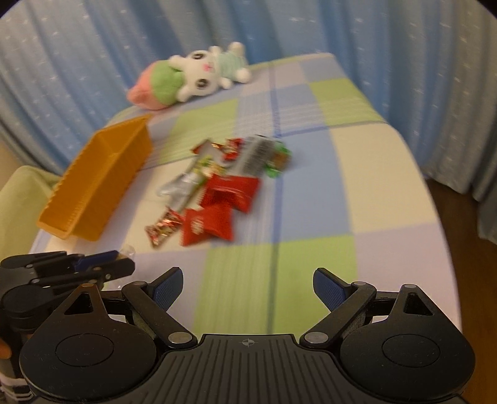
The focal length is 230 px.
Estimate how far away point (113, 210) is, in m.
0.35
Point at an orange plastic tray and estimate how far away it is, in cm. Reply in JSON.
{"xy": [97, 173], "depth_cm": 45.1}
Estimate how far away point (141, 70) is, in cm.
65.4
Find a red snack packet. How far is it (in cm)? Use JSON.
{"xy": [237, 191], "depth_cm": 24.4}
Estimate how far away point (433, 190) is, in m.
0.94
